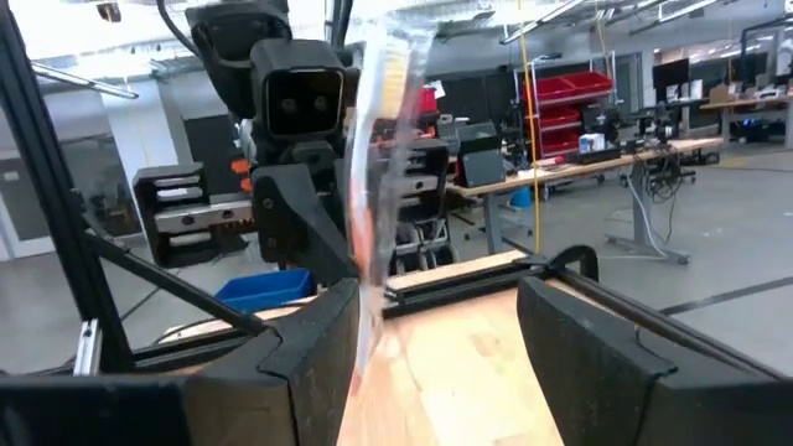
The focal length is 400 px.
<question>Where does the wrapped toothbrush at (379, 136) sit, left or right, with respect to the gripper?</question>
<answer>left</answer>
<question>How far forward is the wrapped toothbrush at (379, 136), measured from the fingertips along where the gripper points? (in inches)</question>
<answer>2.3</answer>
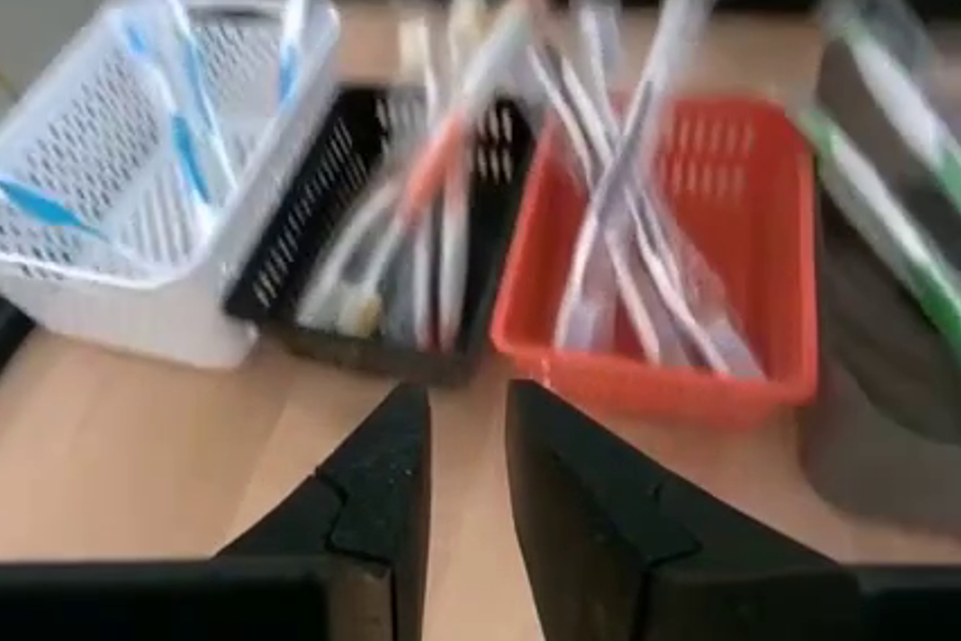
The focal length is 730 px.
<question>Where does the orange bin at (671, 247) sit, left or right, with respect to the gripper?</question>
<answer>right</answer>
<question>How far forward is the orange bin at (671, 247), measured from the fingertips along where the gripper points? (in inches)</question>
<answer>7.6</answer>
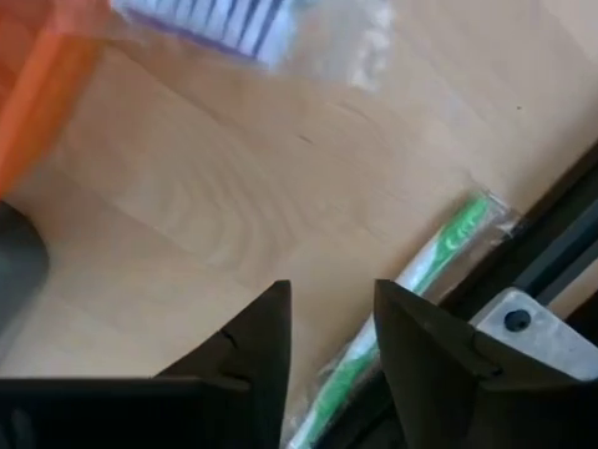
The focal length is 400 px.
<question>Where does the black frame rail at (589, 237) sit, left or right, with respect to the gripper?</question>
<answer>right</answer>
<question>How far forward is the wrapped green toothbrush at (440, 255), measured from the fingertips along where the gripper points? (in inches)</question>
<answer>2.0</answer>
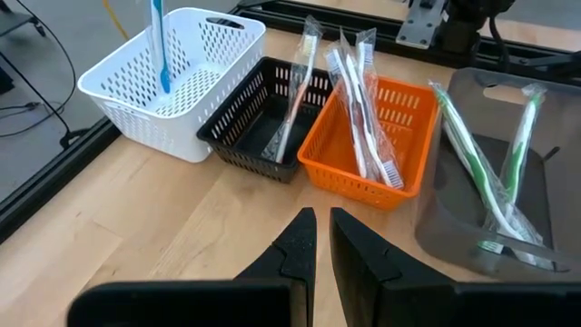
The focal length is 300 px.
<question>Where does the black basket at (264, 119) sit, left or right, with respect to the gripper?</question>
<answer>left</answer>
<question>How far forward is the orange basket at (410, 136), measured from the fingertips along where the gripper points? (in inches)</question>
<answer>9.9</answer>
